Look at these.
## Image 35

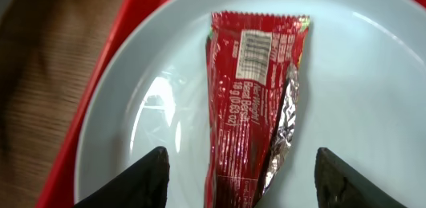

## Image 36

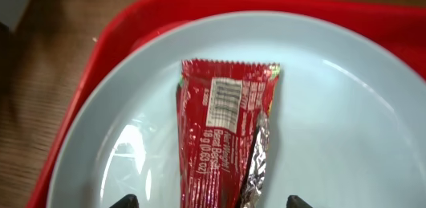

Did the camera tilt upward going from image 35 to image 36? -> Yes
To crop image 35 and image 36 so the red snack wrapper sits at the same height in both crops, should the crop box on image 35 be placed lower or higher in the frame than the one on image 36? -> Higher
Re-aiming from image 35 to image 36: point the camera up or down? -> Up
